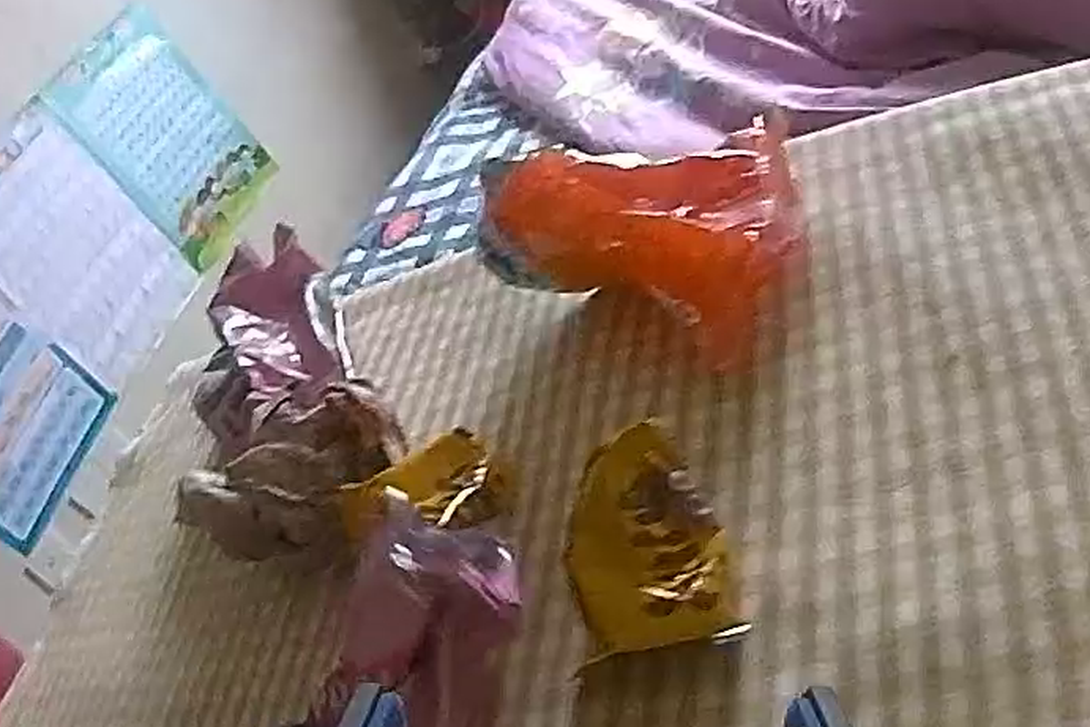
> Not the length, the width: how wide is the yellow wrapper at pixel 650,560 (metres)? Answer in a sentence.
The breadth of the yellow wrapper at pixel 650,560 is about 0.042m.
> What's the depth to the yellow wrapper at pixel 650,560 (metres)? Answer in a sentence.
The distance between the lens and the yellow wrapper at pixel 650,560 is 0.244m.
